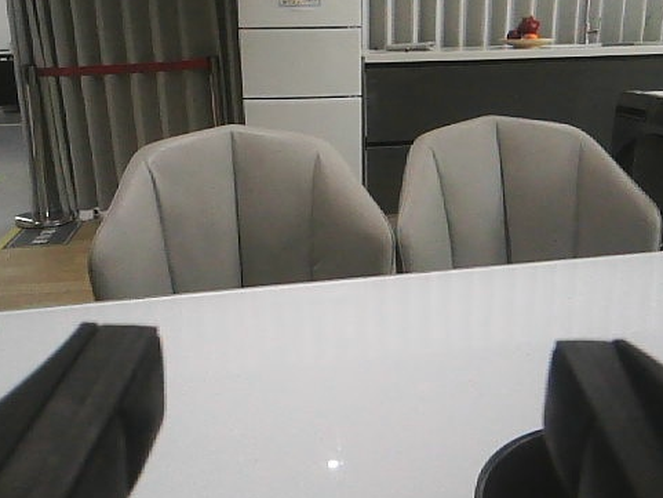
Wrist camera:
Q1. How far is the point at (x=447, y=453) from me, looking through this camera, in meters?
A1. 0.564 meters.

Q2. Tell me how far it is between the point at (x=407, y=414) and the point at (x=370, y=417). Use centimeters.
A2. 3.4 centimeters.

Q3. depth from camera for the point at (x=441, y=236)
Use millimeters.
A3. 1214 millimeters.

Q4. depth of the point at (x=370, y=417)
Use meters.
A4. 0.618 meters.

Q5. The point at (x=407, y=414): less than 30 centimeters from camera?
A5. Nope.

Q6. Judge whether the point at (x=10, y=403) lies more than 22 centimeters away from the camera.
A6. Nope.

